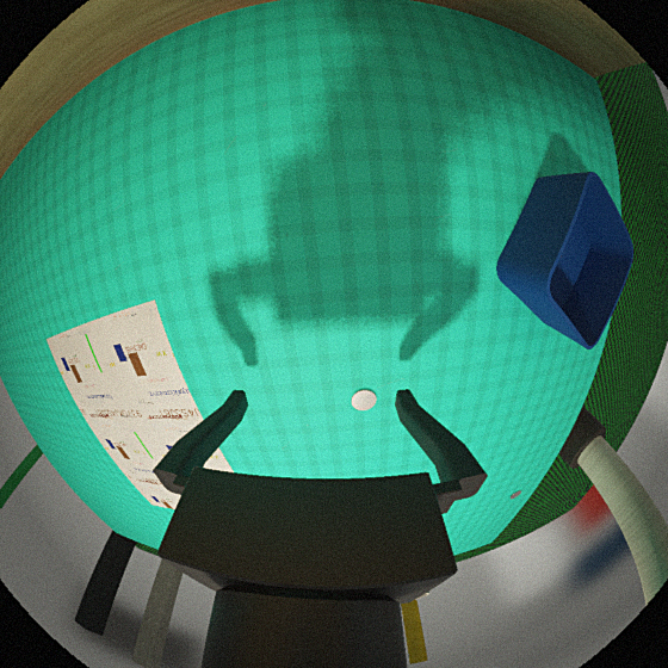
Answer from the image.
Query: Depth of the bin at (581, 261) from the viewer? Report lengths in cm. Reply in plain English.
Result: Relative to the camera, the bin at (581, 261) sits at a depth of 14.9cm.
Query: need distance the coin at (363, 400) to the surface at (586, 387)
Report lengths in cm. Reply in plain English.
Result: The vector from the coin at (363, 400) to the surface at (586, 387) has a length of 29.7cm.
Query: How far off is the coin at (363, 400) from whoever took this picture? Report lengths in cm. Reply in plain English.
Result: From the viewpoint of this photo, the coin at (363, 400) is 19.3cm away.
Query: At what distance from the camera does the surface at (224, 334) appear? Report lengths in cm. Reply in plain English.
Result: Seen from the camera, the surface at (224, 334) lies at a depth of 17.2cm.
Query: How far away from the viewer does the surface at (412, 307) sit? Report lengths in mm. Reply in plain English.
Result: In this image, the depth of the surface at (412, 307) is roughly 167mm.
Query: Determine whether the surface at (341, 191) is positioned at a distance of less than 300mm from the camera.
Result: yes
